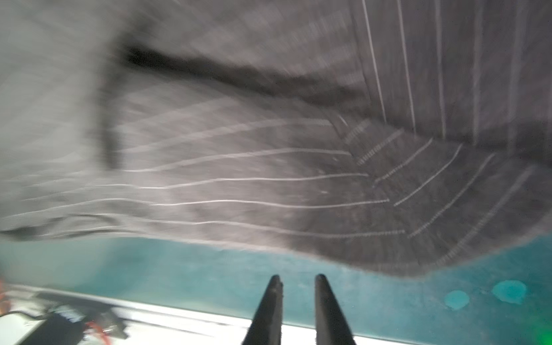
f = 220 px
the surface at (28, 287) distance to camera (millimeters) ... 427
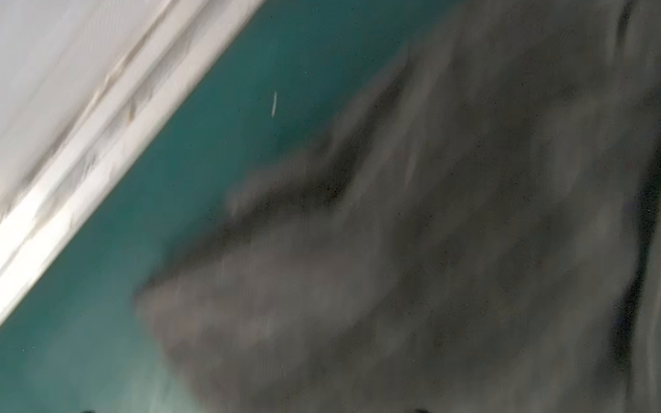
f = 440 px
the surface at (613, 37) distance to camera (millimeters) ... 135
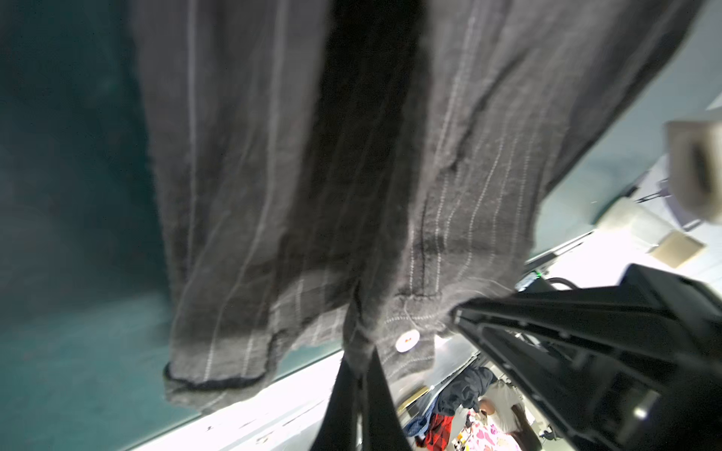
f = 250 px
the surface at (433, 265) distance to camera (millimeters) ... 112
